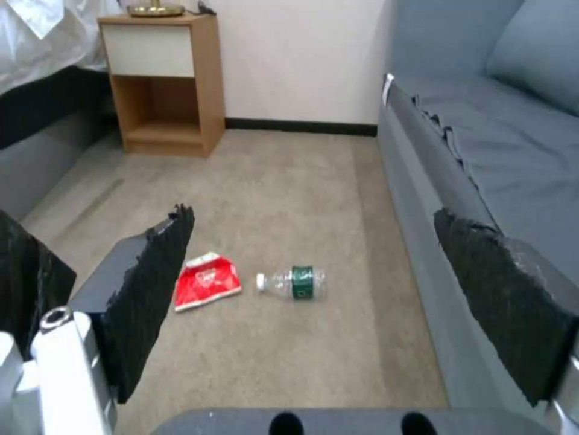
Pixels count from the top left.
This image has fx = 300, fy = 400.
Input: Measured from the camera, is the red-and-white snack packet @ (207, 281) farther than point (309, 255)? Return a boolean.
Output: false
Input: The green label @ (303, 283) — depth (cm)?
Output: 73.4 centimetres
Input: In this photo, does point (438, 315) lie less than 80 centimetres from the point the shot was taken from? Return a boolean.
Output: true
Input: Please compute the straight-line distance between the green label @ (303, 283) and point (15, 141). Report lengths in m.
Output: 1.006 metres
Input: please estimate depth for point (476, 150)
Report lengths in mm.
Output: 592 millimetres
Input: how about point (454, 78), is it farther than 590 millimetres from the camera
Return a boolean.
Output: true
